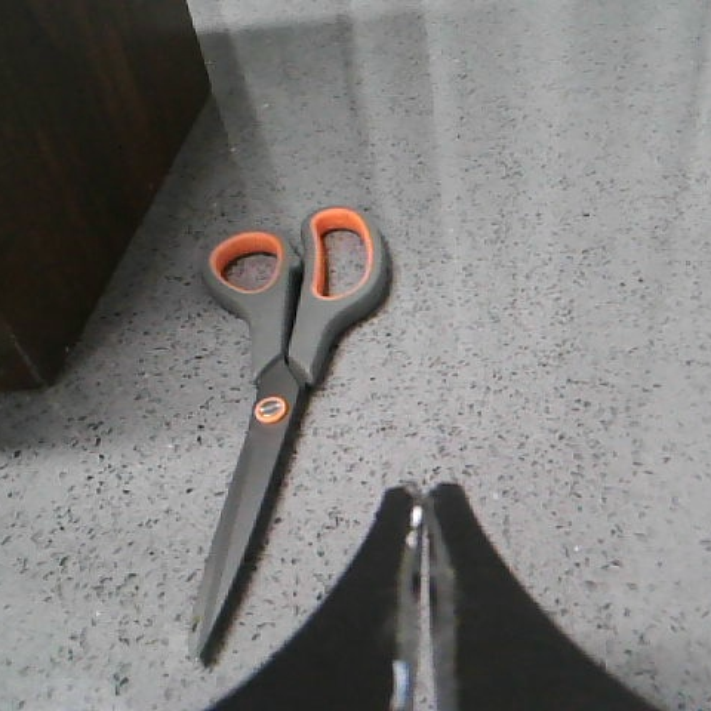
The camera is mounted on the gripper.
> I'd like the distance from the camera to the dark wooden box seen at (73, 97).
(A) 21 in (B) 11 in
B
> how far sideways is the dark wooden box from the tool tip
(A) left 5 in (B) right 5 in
A
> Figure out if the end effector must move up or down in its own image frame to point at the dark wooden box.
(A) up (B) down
A
